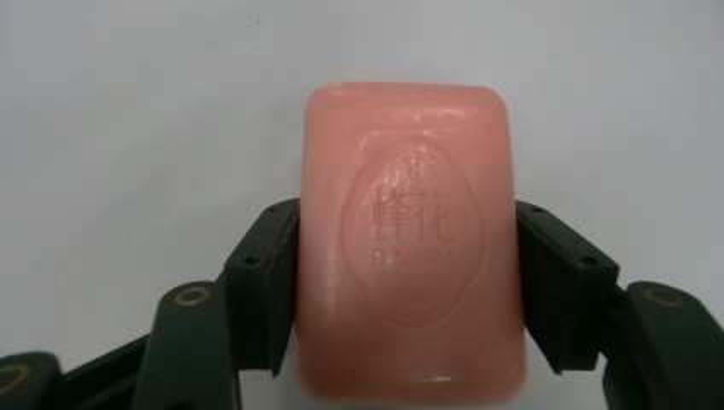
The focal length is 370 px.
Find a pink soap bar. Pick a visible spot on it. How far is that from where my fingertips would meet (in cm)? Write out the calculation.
Where the fingertips would meet: pixel (393, 229), depth ≈ 11.4 cm
Pink soap bar: pixel (410, 311), depth ≈ 7.9 cm
Forward = object depth - fingertip depth = 7.9 - 11.4 = -3.5 cm
Right of the fingertips ≈ 0.1 cm
Down from the fingertips ≈ 1.5 cm
Distance = √(forward² + right² + down²) = √((-3.5)² + 0.1² + 1.5²) = 3.8 cm
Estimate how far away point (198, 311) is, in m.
0.062
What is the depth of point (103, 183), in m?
0.113
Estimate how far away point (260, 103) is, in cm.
12.1
